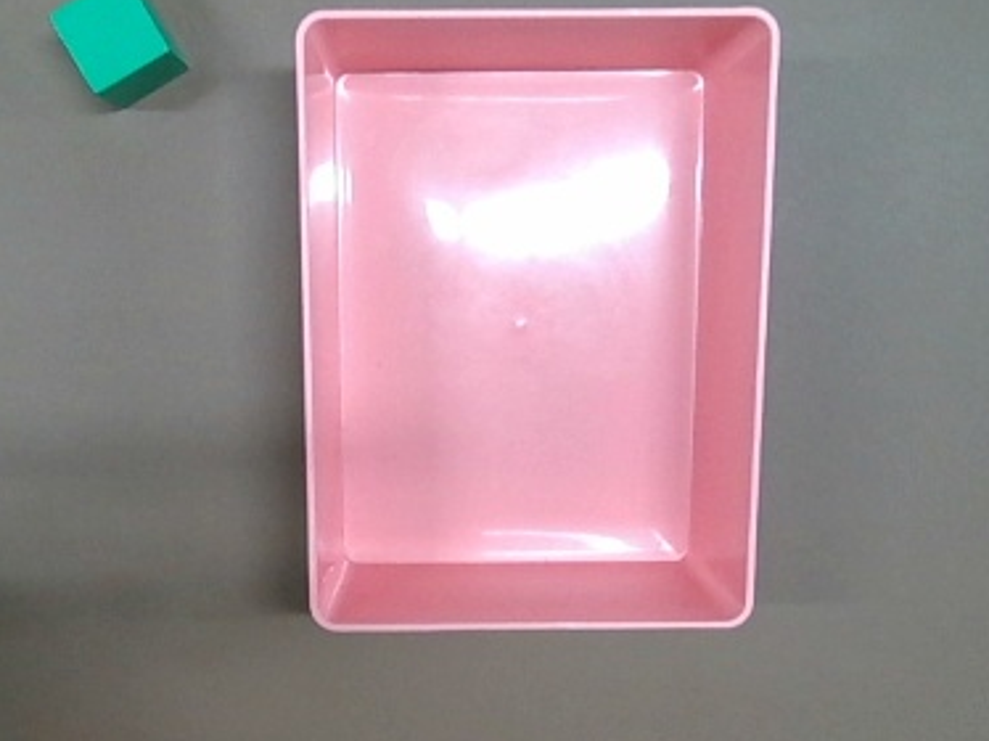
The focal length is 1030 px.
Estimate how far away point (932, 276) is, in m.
0.620
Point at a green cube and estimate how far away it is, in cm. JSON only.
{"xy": [120, 46], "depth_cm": 55.4}
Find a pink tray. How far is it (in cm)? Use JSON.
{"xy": [538, 183], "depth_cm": 61.1}
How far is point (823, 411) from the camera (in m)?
0.635
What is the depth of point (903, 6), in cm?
59.2
